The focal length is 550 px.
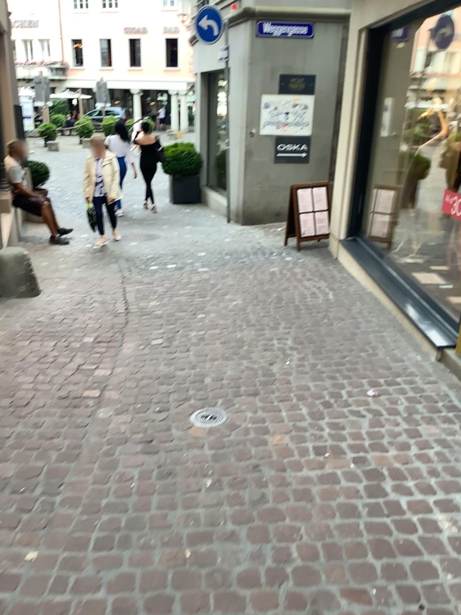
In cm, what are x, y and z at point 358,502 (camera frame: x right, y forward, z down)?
(54, 232, 82)

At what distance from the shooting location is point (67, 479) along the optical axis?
8.10ft

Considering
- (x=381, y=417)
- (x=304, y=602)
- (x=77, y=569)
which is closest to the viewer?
(x=304, y=602)

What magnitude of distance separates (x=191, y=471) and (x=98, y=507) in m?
0.45

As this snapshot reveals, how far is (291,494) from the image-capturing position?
93.1 inches

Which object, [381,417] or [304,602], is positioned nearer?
[304,602]

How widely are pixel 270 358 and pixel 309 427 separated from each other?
939 mm

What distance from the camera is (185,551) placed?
204 centimetres

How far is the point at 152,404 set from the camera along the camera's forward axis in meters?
3.18

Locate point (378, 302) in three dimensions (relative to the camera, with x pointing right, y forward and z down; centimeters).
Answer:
(134, 494, -5)

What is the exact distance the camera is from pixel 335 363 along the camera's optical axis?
3.70 m

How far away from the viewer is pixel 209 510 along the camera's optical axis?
7.42 feet

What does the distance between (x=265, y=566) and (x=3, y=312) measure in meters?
3.52

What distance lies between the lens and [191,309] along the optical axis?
15.9ft

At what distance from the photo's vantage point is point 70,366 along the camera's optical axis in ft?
12.0

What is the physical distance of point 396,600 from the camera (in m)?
1.83

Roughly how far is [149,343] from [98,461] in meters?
1.55

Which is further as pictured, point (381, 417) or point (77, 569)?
point (381, 417)

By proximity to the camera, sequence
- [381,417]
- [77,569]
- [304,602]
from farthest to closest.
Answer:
[381,417] > [77,569] > [304,602]

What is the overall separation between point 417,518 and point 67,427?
69.8 inches

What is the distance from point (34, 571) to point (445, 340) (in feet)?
9.43

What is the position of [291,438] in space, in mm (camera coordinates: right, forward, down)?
(313, 2810, 672)
